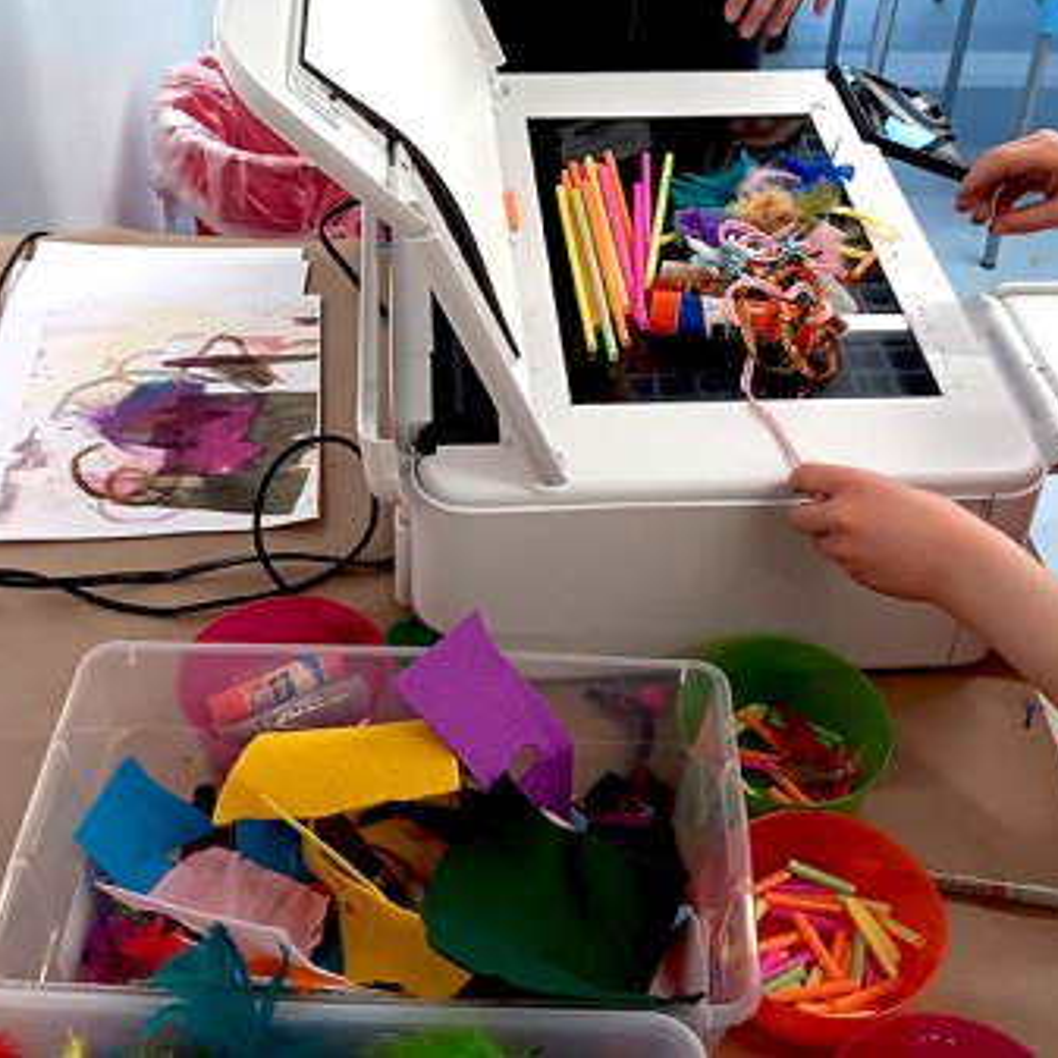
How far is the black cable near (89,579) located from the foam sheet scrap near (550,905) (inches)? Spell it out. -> fourteen inches
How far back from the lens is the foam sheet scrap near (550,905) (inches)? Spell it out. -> thirty-six inches
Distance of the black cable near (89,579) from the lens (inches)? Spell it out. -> forty-five inches
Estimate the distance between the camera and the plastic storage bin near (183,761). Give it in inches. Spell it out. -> forty-one inches
